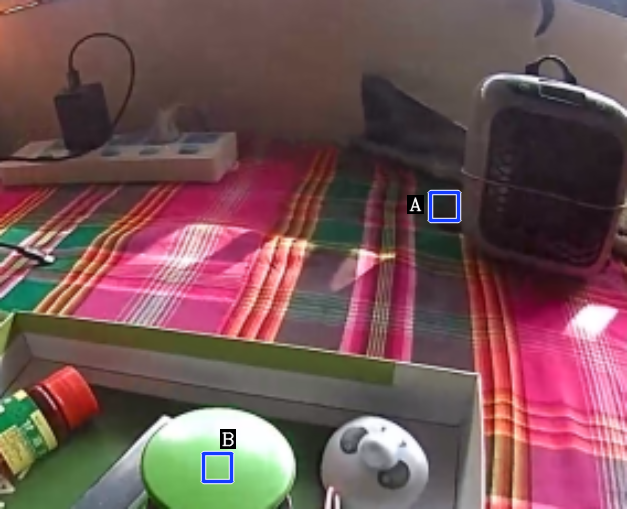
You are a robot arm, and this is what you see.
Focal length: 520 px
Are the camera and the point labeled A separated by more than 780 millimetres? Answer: nope
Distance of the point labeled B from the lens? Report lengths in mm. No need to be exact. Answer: 99 millimetres
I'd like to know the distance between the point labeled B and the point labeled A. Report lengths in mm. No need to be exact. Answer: 374 millimetres
